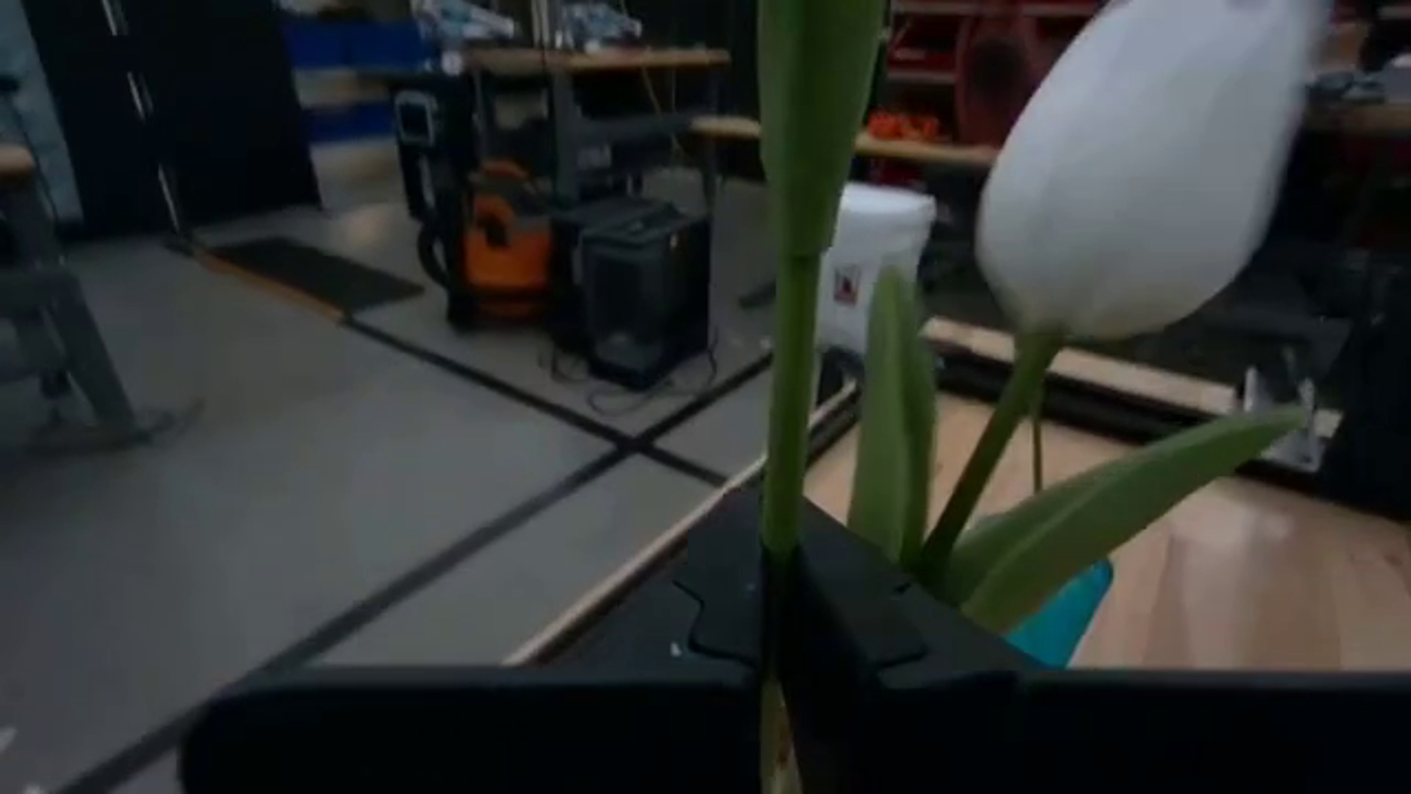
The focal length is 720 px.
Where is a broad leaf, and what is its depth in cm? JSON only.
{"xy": [1037, 548], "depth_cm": 10.3}
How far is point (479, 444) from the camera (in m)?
2.188
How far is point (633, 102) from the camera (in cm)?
373.6
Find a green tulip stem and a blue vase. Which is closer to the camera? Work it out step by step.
Green tulip stem: pixel (796, 312), depth ≈ 7.8 cm
Blue vase: pixel (1046, 636), depth ≈ 36.3 cm
Compare the depths: 7.8 < 36.3
Answer: green tulip stem
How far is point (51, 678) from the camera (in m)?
1.400
